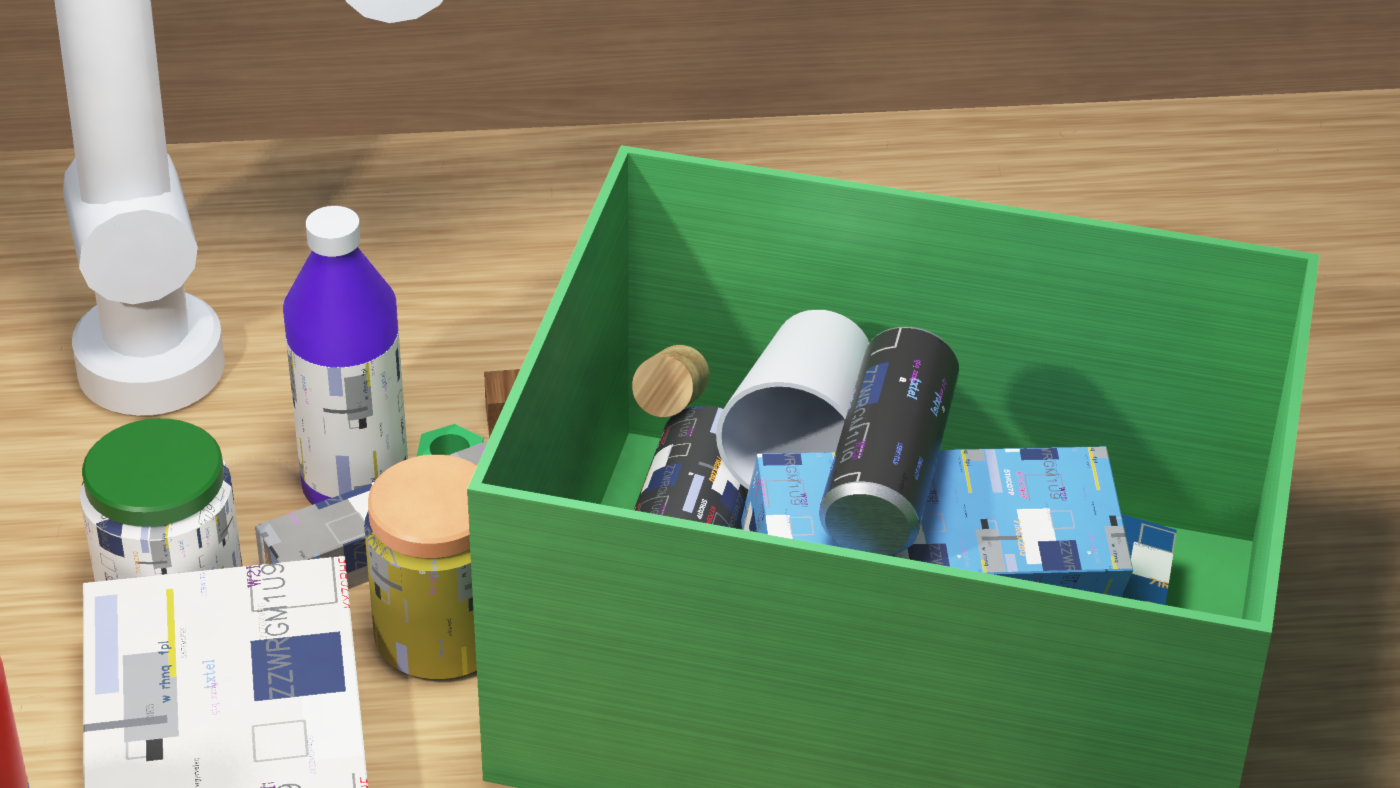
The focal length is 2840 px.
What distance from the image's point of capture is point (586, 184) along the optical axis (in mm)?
1977

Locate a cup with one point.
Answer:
[789,413]

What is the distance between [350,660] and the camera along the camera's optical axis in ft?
5.120

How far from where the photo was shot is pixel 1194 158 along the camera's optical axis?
2.010m

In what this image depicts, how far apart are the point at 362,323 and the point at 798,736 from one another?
0.362m

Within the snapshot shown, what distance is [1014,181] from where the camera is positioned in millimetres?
1987

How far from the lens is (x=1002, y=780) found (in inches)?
57.66

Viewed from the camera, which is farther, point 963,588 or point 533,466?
point 533,466

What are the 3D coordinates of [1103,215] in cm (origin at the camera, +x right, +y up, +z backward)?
(27.8, 12.3, -195.9)

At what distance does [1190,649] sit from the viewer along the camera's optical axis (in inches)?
54.04

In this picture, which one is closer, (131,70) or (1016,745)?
(1016,745)

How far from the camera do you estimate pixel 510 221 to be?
76.55 inches

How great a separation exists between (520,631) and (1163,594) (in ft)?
1.248

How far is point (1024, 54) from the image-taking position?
3265 mm

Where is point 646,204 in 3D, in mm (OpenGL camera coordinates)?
(-31, 110, -1657)

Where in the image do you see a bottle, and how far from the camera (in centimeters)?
[343,362], 164.1 centimeters

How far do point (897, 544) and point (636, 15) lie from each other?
1.915 meters

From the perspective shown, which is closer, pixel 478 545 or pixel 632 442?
pixel 478 545

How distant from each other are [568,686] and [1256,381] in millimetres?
443
